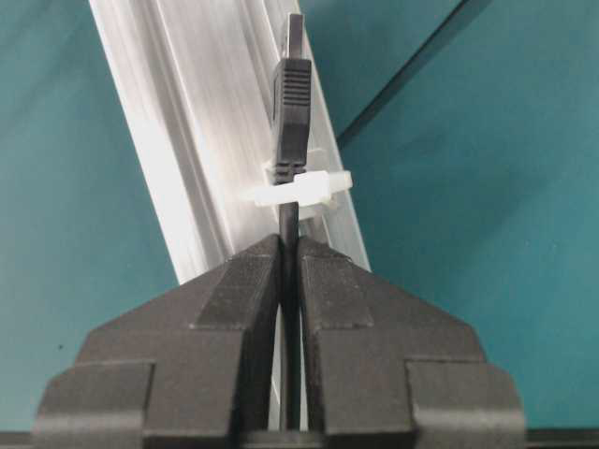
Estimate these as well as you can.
- point (404, 50) depth (mm): 218
- point (81, 308) depth (mm): 212
- point (207, 100) depth (mm): 190
- point (345, 335) depth (mm): 82
- point (566, 256) depth (mm): 234
- point (479, 432) depth (mm): 68
- point (81, 308)–point (345, 335) distance (mm): 154
